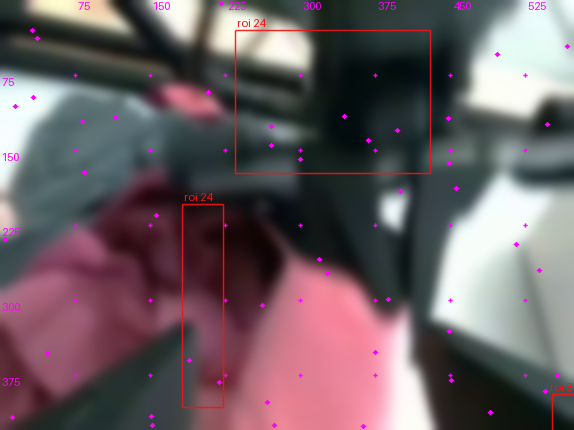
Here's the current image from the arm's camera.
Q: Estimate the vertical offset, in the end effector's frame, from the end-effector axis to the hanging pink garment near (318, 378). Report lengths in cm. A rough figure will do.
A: Down: 5cm.
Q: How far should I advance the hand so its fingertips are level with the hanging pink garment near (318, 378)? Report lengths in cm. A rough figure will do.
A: 7cm.
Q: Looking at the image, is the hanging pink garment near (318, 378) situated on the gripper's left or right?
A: Right.
